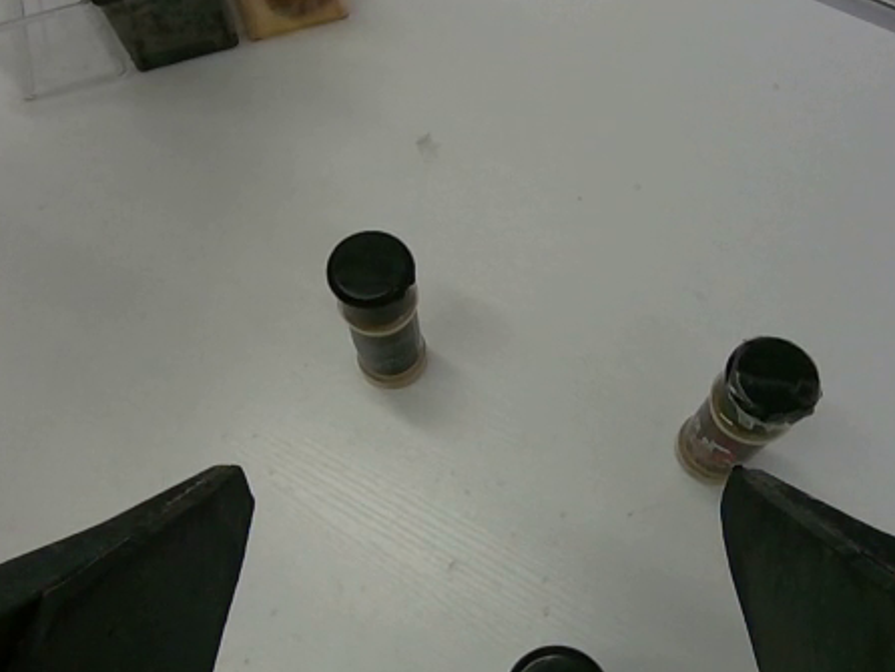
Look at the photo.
**Question:** Estimate the black-capped spice jar seen at (370, 267)'s real width, not how big it looks in the image.
**Answer:** 3.4 cm.

